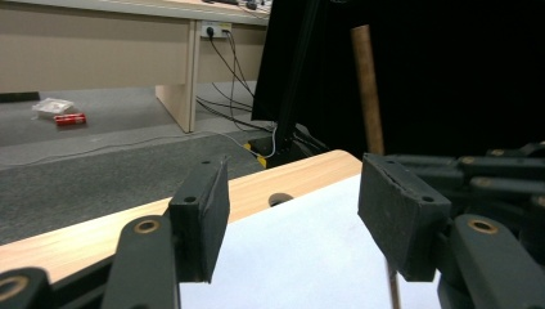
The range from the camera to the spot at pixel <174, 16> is 130cm.
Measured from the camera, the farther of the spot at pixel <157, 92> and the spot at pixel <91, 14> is the spot at pixel <157, 92>.
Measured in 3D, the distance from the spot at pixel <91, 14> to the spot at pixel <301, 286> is 135cm.
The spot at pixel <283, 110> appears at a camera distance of 159cm.
